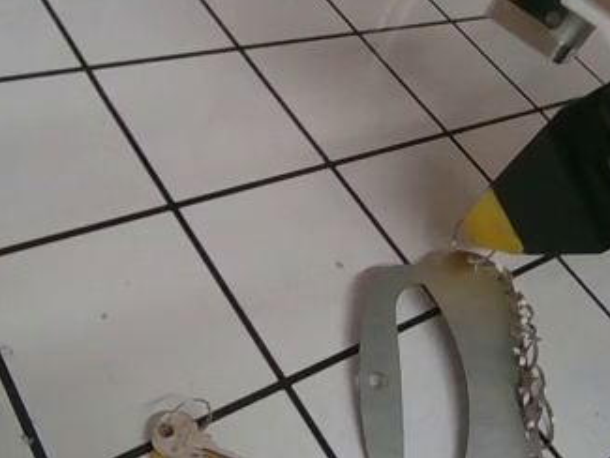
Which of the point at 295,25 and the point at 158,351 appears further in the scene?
the point at 295,25

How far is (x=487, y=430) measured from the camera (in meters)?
0.334

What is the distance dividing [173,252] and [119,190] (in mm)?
41

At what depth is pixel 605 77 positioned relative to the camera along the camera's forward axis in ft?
1.965

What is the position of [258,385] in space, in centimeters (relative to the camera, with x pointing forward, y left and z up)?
(30.8, 1.9, -6.4)

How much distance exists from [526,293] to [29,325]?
0.828 ft

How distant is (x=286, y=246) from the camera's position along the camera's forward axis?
1.186 ft

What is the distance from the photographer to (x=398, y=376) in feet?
1.105

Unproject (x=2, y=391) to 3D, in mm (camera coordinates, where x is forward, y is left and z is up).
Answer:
(269, 109, -59)

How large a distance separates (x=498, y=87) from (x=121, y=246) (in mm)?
316

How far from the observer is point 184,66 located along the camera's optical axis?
0.420m

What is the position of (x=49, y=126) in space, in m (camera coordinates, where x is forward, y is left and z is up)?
(0.356, 0.124, 0.050)

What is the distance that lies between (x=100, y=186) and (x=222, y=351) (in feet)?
0.324

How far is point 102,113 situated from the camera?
373 mm

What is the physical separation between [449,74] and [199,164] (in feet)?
0.725

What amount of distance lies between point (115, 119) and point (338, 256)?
5.24 inches

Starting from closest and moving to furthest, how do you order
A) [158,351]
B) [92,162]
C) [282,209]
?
1. [158,351]
2. [92,162]
3. [282,209]

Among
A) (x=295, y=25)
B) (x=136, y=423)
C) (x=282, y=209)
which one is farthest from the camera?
(x=295, y=25)

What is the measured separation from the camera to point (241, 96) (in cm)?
42.1

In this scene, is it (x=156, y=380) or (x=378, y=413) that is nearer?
(x=156, y=380)

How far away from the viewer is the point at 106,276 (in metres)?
0.315

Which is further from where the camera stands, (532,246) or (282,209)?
(282,209)

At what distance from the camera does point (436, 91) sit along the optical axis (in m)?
0.497
